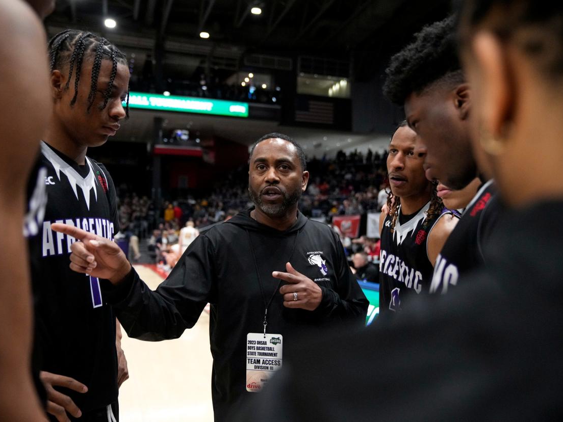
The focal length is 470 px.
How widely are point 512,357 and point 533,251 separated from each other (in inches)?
4.0

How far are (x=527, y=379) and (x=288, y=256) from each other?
72.7 inches

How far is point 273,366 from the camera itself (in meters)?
2.06

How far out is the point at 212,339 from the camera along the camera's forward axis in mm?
2190

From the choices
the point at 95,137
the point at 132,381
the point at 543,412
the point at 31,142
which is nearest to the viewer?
the point at 543,412

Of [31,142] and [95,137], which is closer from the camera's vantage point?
[31,142]

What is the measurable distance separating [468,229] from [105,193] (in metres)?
1.53

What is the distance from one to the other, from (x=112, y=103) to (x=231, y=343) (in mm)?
1127

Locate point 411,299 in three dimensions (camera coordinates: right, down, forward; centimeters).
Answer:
(16, 11, 60)

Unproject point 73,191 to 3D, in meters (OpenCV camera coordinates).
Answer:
(-0.76, -0.07, 1.72)

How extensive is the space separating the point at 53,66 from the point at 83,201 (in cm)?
51

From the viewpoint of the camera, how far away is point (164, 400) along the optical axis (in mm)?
4265

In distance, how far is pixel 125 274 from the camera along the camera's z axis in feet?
5.22

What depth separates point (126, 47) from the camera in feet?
66.8

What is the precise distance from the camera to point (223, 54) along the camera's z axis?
21.5 meters

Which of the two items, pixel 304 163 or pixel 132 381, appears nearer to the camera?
pixel 304 163

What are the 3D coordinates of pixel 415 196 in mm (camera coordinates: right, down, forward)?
(680, -71, 2388)

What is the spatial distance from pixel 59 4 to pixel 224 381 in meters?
18.7

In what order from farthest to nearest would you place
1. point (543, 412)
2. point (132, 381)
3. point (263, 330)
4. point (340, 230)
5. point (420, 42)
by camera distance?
1. point (340, 230)
2. point (132, 381)
3. point (263, 330)
4. point (420, 42)
5. point (543, 412)

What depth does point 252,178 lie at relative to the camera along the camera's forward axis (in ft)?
7.82

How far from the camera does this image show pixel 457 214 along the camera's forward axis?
2078 mm

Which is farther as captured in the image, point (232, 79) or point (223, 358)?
point (232, 79)

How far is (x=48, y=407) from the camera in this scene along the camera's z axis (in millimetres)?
1125
